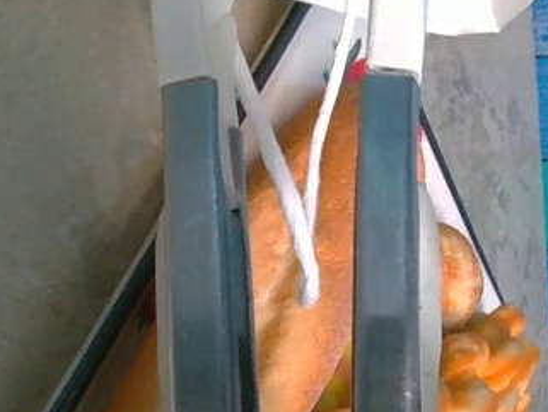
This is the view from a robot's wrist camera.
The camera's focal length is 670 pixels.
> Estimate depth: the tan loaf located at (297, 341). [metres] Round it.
Roughly 0.21 m from the viewpoint.
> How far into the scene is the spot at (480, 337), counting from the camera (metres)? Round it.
Roughly 0.32 m.
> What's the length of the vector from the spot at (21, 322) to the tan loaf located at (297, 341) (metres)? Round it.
They're about 0.08 m apart.
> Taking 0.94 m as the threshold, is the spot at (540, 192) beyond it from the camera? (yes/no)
No.
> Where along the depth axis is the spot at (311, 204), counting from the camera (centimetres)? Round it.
It's about 23 cm away.
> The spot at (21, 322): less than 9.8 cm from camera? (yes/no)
No.
